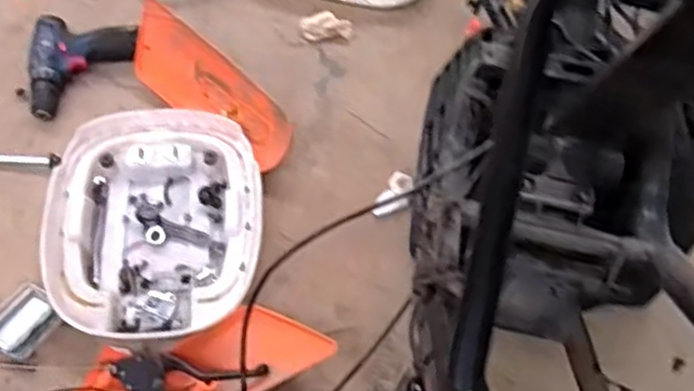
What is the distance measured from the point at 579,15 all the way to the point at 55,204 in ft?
2.203

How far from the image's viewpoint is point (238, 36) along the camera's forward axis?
121.3 cm

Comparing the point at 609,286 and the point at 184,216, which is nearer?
the point at 609,286

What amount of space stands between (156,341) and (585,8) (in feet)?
1.970

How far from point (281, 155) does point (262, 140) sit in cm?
7.0

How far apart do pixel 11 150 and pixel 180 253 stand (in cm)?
31.9

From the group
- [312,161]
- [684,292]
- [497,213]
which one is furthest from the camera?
[312,161]

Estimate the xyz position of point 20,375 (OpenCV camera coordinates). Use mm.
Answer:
(-387, 213, 794)

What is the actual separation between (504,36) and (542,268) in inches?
9.98

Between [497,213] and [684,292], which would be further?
[684,292]

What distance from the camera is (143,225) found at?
3.024ft

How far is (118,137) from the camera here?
3.323 ft

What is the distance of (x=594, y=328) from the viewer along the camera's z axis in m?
0.930

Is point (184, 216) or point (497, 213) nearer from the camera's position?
point (497, 213)

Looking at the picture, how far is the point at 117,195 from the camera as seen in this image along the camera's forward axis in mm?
954

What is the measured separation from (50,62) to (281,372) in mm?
635

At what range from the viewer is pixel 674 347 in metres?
0.901

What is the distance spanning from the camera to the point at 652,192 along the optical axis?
707 millimetres

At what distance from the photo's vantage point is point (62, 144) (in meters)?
1.016

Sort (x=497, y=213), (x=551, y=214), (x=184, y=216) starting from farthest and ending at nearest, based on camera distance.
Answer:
1. (x=184, y=216)
2. (x=551, y=214)
3. (x=497, y=213)

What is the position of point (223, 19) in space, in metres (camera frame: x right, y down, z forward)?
(-0.219, -0.305, 1.233)

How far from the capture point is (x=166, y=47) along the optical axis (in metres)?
1.098

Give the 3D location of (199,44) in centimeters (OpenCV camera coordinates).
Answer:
(-23.2, -23.4, 109.8)
